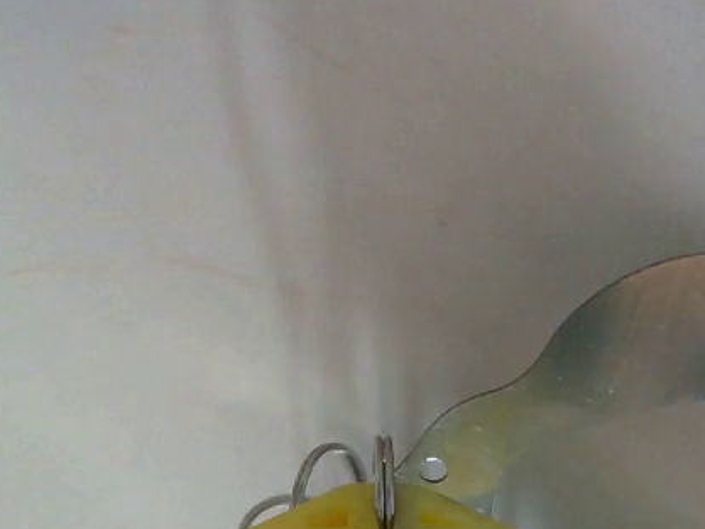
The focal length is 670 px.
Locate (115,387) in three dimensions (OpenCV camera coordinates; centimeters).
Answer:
(-5.1, 2.7, 14.3)

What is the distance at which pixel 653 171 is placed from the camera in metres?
0.109

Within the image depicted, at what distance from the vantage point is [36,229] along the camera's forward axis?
0.141 m

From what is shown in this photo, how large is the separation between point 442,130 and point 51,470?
115 millimetres

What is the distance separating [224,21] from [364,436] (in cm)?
8.3

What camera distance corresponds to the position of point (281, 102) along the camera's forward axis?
0.404ft

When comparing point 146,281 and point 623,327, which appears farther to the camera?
point 146,281

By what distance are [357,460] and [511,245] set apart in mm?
53

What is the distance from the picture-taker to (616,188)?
11.1 cm

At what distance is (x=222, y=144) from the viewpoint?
12.7cm

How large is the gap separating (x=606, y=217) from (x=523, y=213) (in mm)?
14

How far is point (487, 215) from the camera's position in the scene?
118mm

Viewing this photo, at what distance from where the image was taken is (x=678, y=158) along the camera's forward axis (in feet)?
0.355

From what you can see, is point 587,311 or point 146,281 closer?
point 587,311

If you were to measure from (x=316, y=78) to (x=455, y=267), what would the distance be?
1.67 inches

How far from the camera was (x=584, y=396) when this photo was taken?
4.61 inches

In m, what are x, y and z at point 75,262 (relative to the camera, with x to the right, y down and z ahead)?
(-0.058, 0.000, 0.140)

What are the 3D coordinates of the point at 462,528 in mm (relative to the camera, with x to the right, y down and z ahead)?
(13, 31, 76)

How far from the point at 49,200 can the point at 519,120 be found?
95 mm

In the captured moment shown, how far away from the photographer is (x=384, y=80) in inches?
4.64
